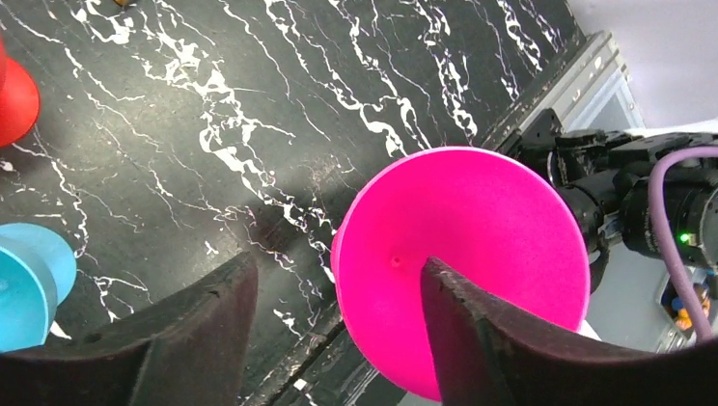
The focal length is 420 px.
(1) Tell me the distance between the spot at pixel (49, 226) and the spot at pixel (483, 173). Report lengths in meters. Reply in plain English.
Solution: Going straight from the spot at pixel (49, 226) to the spot at pixel (483, 173) covers 0.331 metres.
(2) How much distance separates the camera from the spot at pixel (704, 258) (meters)? Reply in plain English.
Solution: The image puts the spot at pixel (704, 258) at a depth of 0.241 metres.
(3) I wonder if the spot at pixel (88, 222) is further away from the camera than the spot at pixel (245, 334). Answer yes or no.
Solution: Yes.
(4) Which is nearest the camera out of the spot at pixel (478, 21) and the spot at pixel (483, 173)? Reply in plain English.
Solution: Comparing how far the spot at pixel (478, 21) and the spot at pixel (483, 173) are from the camera, the nearer is the spot at pixel (483, 173).
(5) Distance from the spot at pixel (704, 258) to the spot at pixel (88, 222) (meters)? Reply in plain English.
Solution: The Euclidean distance from the spot at pixel (88, 222) to the spot at pixel (704, 258) measures 0.424 metres.
(6) Which lies at the greater depth: the spot at pixel (435, 236) or the spot at pixel (49, 226)? Reply in plain English.
Solution: Of the spot at pixel (435, 236) and the spot at pixel (49, 226), the one sitting further away is the spot at pixel (49, 226).
(7) How much distance lies between the spot at pixel (245, 334) and the spot at pixel (478, 21), point to point (meters)? Reply in plain English.
Solution: Taking depth into account, the spot at pixel (245, 334) and the spot at pixel (478, 21) are 0.528 metres apart.
